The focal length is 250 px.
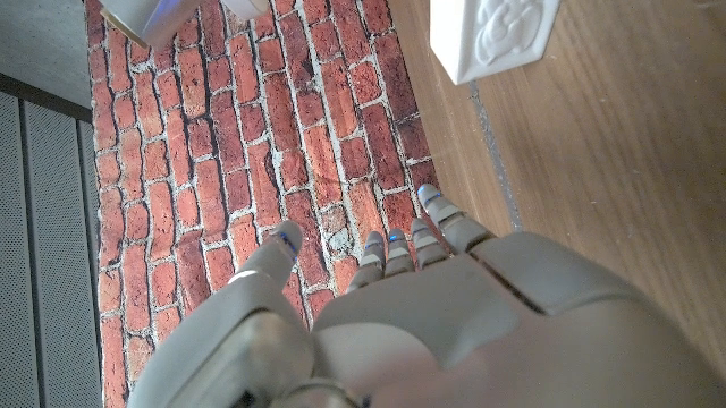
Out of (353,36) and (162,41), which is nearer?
(162,41)

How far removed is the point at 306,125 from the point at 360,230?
0.857ft

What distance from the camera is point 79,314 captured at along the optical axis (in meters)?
1.117

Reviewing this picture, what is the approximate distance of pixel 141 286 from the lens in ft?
1.895

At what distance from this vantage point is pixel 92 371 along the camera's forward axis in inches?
43.57

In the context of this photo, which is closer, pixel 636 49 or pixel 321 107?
pixel 636 49

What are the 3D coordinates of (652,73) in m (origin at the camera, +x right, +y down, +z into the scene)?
(0.120, -0.051, 0.102)

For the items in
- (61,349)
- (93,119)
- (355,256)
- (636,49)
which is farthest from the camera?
(61,349)

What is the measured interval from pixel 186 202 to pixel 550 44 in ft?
2.299

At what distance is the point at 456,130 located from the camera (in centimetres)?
33.9

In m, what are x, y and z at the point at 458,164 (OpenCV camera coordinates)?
(0.146, -0.061, 0.365)

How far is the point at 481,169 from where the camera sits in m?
0.290

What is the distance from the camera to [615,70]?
0.382 ft

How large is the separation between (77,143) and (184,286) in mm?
1347

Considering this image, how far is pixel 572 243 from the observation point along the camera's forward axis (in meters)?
0.172

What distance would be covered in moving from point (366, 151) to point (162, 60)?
0.596 meters

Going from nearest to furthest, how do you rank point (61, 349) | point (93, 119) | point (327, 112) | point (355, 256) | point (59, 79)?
1. point (355, 256)
2. point (327, 112)
3. point (93, 119)
4. point (61, 349)
5. point (59, 79)

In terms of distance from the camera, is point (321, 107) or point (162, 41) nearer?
point (162, 41)

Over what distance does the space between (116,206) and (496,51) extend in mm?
847

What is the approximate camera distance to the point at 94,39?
716 mm

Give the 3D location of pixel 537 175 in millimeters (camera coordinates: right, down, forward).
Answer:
(136, -25, 191)

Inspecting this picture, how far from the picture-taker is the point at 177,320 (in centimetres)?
55.7

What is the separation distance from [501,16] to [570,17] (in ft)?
0.111
